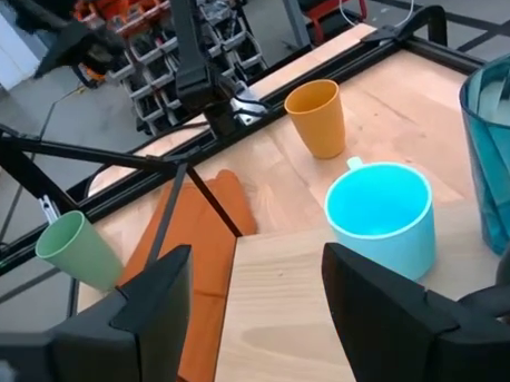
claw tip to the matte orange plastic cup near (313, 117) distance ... 434 millimetres
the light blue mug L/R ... right
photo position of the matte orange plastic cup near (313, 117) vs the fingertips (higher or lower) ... higher
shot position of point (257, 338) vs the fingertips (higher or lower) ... lower
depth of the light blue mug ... 344 millimetres
